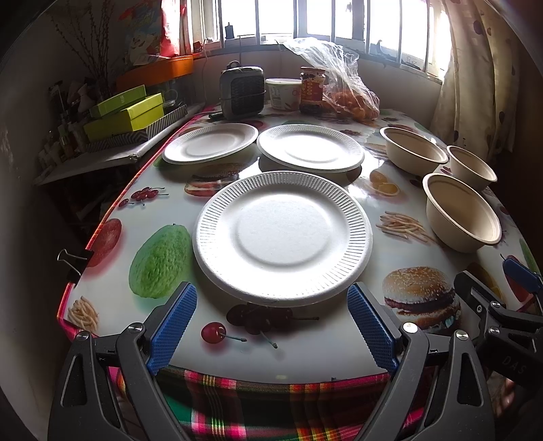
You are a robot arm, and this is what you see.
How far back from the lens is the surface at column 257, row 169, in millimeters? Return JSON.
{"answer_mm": 291}
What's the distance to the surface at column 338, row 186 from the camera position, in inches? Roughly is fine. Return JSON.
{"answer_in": 9}
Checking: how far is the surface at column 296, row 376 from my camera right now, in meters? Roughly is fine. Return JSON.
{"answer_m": 0.12}
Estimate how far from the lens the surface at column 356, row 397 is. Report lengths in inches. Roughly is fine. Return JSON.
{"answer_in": 4}
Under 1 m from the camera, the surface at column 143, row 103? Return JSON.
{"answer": true}
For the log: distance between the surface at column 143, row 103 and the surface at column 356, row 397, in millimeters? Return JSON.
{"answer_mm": 693}
